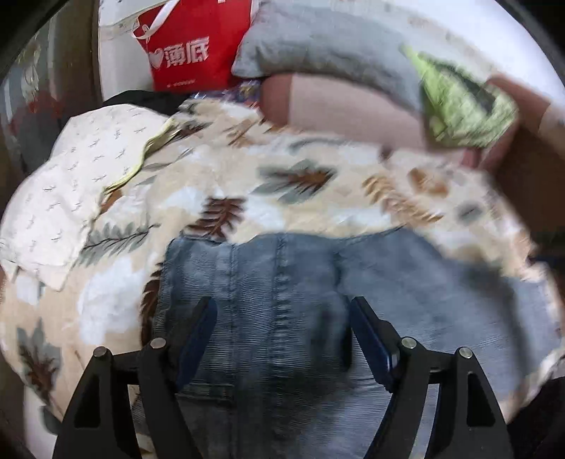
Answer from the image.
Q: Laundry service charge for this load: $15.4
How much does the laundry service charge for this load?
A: The laundry service charge for this load is $15.4.
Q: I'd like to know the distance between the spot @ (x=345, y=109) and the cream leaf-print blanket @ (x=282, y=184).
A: Roughly 387 millimetres.
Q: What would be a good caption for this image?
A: An open gripper faces a piece of dark denim clothing laid on a leaf-patterned cover.
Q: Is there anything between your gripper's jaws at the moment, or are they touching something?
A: The black jaws are open in front of a dark denim garment, and they don't appear to be gripping anything.
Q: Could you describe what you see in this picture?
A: A dark denim garment is spread over a cream leaf-print cover in front of two open black gripper fingers, with a red bag, a grey pillow-like item and a green patterned cloth further back.
